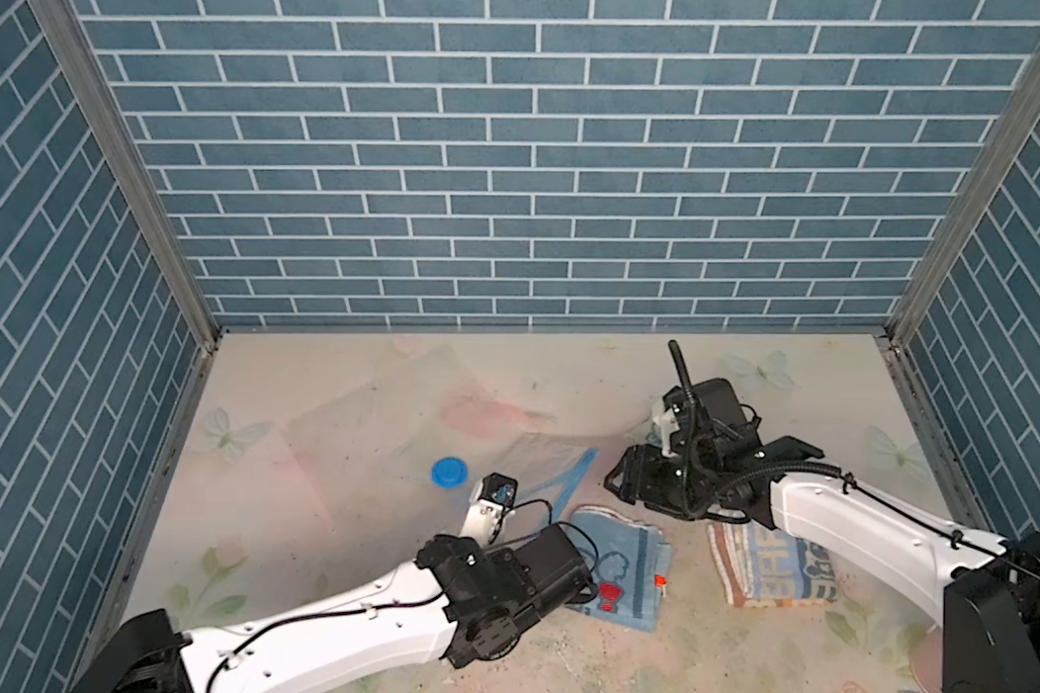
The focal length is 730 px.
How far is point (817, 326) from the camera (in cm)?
127.7
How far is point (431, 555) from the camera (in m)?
0.564
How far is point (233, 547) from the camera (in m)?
0.973
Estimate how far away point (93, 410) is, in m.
0.959
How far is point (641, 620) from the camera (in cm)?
89.8
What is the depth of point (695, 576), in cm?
95.5
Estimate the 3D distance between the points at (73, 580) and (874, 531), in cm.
91.3
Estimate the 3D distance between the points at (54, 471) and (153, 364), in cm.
28.8
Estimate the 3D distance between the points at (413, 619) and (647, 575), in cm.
47.1
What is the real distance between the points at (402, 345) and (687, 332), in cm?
49.3
